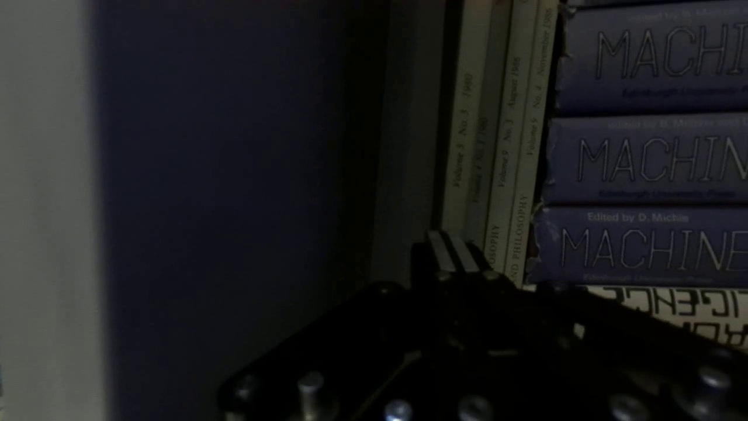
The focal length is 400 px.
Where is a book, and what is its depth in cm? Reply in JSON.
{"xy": [640, 158], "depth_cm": 17.4}
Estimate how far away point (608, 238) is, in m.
0.18
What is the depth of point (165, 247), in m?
0.08
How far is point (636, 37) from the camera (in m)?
0.16
